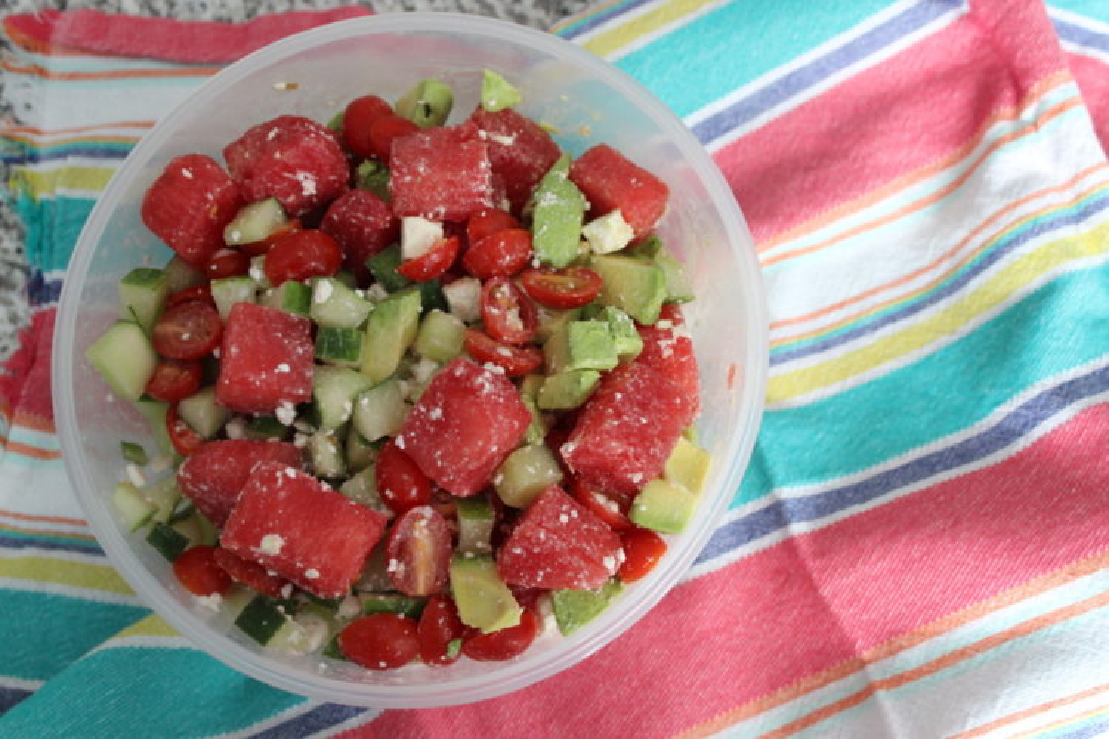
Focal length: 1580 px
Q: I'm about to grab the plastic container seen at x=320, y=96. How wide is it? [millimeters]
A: about 223 millimeters
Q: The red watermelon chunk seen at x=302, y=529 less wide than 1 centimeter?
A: no
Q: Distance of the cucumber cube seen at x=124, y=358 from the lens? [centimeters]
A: about 48.8 centimeters
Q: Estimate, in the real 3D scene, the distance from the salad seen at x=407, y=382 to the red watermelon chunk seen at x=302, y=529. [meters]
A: about 0.061 meters
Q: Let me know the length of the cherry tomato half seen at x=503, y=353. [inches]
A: about 0.9 inches
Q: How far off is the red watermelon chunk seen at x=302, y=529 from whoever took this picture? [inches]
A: about 18.0 inches
